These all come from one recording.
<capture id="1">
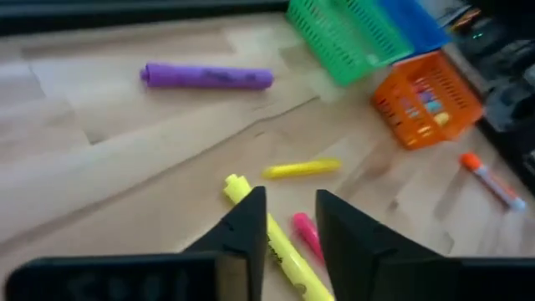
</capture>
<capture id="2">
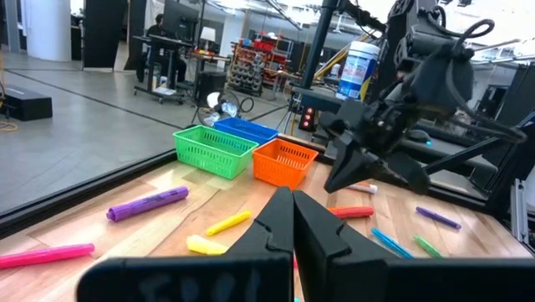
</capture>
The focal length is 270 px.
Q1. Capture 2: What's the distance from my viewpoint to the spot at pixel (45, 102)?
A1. Roughly 207.5 cm.

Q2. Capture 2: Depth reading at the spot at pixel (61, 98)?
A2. Roughly 238.8 cm.

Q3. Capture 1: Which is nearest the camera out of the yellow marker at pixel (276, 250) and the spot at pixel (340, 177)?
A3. The yellow marker at pixel (276, 250).

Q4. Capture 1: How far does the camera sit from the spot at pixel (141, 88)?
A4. Roughly 21.7 cm.

